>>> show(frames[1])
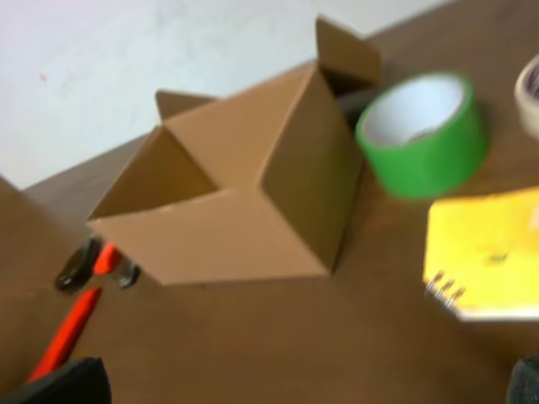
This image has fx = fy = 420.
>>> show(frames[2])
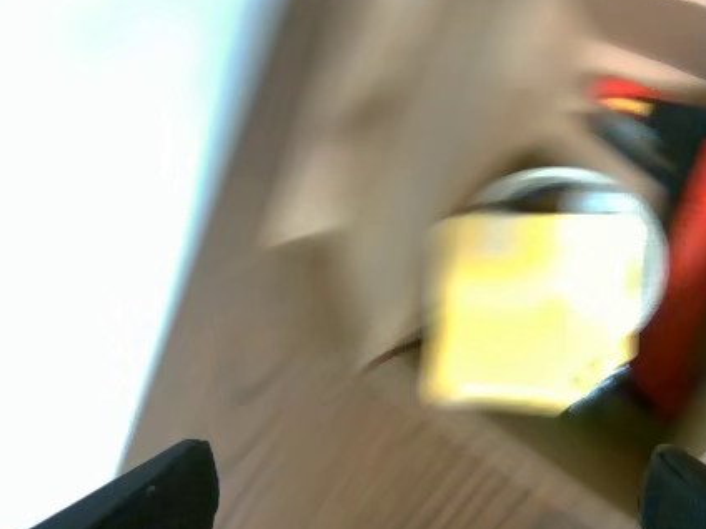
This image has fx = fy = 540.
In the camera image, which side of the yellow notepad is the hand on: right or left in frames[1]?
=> left
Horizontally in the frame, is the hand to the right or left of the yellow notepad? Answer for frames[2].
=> left
